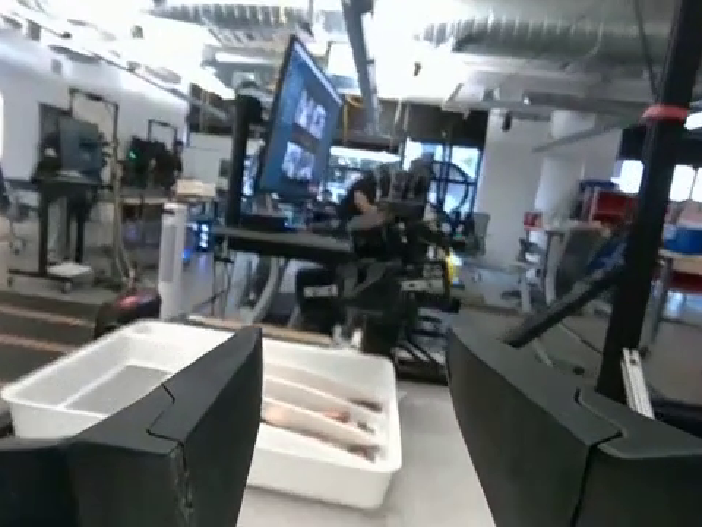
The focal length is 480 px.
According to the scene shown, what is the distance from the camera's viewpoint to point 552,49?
4315mm

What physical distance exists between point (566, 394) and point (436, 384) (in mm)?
712

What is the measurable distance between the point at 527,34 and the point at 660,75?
4.143 meters

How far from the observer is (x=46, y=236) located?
12.911 feet

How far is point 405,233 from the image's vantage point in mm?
607

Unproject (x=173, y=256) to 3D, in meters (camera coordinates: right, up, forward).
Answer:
(-1.290, 0.048, 3.352)

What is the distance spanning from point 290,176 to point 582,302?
974 mm

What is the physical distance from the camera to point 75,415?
0.418 metres

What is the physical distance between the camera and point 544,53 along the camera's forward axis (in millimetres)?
4331

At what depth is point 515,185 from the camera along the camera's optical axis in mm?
5375

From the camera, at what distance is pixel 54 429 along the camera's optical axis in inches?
16.72

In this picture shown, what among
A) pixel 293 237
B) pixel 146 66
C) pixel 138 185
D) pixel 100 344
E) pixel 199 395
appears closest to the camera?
pixel 199 395

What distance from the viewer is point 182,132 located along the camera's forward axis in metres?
5.305

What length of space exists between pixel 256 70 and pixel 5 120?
2.769 meters

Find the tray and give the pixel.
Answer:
(132, 394)

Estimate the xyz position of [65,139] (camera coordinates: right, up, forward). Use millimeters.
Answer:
(-2323, 1006, 3679)

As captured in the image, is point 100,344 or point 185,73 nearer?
point 100,344

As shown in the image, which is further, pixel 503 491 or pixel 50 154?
pixel 50 154
